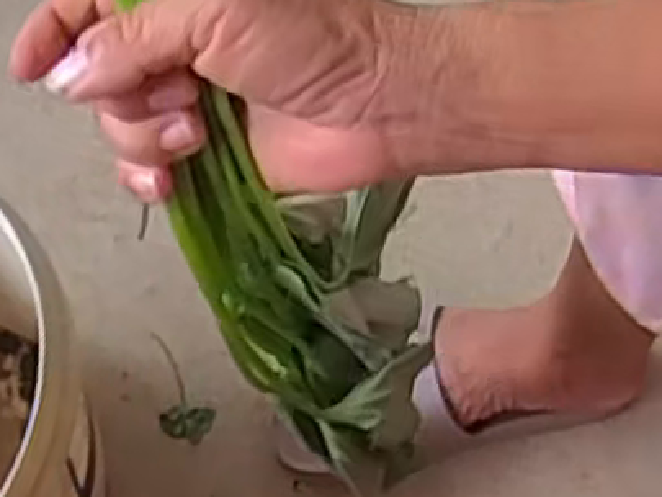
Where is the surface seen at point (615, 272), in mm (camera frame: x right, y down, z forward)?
(122, 9, 518)

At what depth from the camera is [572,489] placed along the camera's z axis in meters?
0.762

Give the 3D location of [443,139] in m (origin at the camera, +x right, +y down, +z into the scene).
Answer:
(0.031, -0.031, 0.328)

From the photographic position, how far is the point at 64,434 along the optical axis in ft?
1.738

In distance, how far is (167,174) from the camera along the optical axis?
349 mm

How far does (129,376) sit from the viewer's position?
79.0cm

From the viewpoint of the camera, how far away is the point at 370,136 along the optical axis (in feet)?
1.065

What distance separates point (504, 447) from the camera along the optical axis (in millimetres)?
770

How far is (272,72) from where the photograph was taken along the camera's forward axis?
0.311 meters

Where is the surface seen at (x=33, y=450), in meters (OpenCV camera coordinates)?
(-0.134, 0.090, 0.517)

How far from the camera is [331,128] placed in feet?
1.063

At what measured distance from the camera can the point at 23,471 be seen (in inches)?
20.11
